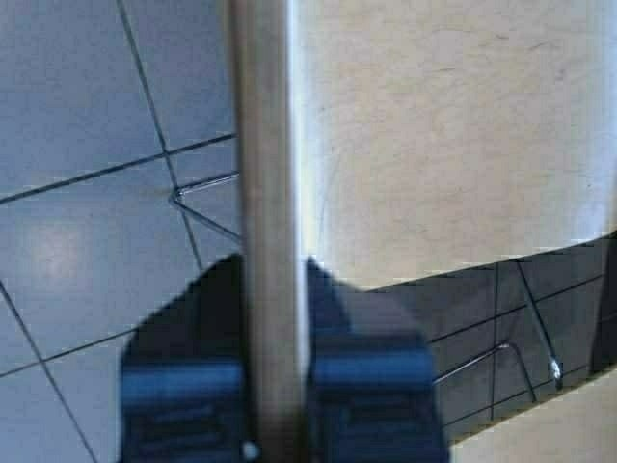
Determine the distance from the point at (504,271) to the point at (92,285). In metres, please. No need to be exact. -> roughly 0.70 metres
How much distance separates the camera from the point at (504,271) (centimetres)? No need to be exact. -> roughly 115 centimetres
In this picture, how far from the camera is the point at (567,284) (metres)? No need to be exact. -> roughly 1.21 metres
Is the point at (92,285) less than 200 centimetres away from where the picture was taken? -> yes
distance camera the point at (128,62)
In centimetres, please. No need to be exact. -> roughly 83 centimetres
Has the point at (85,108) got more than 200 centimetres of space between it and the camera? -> no
